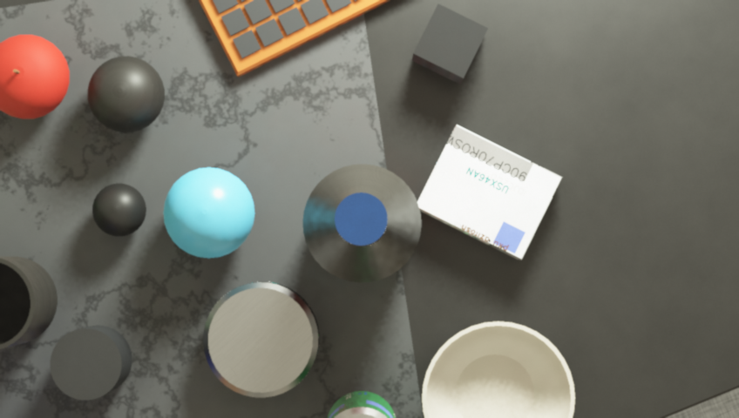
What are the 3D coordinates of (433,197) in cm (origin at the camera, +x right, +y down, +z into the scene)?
(4.7, -0.9, 116.3)

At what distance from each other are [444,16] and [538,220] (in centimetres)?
16.6

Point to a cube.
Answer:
(449, 43)

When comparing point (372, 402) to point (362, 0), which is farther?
point (362, 0)

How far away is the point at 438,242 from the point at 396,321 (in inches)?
2.68

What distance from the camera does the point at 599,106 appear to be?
119.4 centimetres

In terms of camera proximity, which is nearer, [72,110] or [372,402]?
[372,402]

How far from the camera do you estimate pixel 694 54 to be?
119.5 centimetres

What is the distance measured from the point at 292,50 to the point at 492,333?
10.33 inches

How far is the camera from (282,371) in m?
1.15

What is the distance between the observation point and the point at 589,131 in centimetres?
119.4

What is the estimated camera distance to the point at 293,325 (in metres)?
1.15

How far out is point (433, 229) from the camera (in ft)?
3.91

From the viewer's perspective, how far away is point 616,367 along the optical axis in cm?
118.8

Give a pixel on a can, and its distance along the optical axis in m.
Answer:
(261,339), 1.152 m

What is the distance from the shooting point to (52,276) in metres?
1.19

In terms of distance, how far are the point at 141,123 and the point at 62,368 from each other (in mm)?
188

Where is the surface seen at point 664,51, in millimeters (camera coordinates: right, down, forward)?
(225, -120, 1195)
